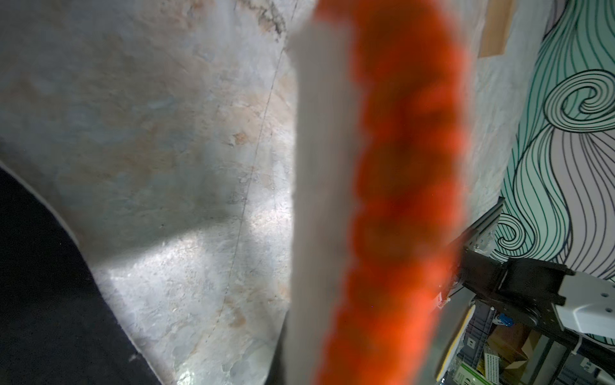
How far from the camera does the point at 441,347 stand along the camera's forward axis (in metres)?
0.577

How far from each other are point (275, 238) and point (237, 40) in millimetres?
116

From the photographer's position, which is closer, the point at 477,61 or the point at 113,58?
the point at 113,58

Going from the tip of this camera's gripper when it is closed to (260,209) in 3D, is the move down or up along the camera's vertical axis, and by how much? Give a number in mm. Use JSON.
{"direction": "up", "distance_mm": 42}

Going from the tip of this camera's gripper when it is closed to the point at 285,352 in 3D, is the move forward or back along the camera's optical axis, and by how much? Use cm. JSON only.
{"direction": "back", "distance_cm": 2.7}

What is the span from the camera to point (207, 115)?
114 mm

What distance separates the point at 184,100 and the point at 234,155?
0.035 metres

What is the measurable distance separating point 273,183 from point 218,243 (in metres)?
0.050

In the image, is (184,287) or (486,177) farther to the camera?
(486,177)

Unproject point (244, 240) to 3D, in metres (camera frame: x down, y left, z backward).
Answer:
(0.027, 0.040, -0.144)

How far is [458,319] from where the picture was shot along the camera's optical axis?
61.3 cm

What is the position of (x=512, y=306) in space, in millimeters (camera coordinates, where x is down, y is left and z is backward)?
(163, -331, -339)

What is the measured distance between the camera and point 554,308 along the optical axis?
0.992 ft

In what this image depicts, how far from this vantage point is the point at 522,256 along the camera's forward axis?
594 millimetres

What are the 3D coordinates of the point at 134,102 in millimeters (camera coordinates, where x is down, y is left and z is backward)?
(-39, 75, -95)

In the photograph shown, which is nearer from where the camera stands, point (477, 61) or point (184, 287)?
point (184, 287)

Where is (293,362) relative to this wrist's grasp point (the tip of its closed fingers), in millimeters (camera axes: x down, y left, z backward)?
(-3, 3, 30)

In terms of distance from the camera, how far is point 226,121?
120 millimetres

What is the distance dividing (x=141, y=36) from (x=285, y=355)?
12.9cm

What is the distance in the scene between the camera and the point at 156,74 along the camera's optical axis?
0.319ft

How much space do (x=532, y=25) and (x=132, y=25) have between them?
0.600 meters

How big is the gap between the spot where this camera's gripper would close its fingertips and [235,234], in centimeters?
6.8

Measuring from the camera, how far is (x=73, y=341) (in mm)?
98

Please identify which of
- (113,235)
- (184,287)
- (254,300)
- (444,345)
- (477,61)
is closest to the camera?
(113,235)

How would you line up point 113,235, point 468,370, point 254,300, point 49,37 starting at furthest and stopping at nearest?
point 468,370
point 254,300
point 113,235
point 49,37

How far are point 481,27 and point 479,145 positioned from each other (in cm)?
17.5

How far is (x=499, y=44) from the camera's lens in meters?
0.270
